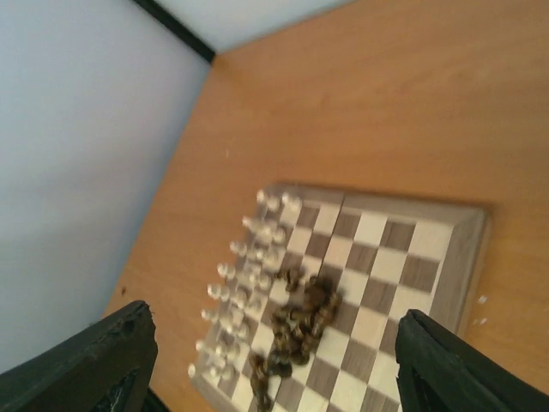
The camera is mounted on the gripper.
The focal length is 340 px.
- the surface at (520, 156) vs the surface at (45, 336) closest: the surface at (520, 156)
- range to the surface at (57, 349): 0.06 m
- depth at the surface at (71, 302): 0.74 m
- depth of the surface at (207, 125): 0.74 m
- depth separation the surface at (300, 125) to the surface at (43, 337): 0.18 m
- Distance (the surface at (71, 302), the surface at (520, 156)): 0.84 m
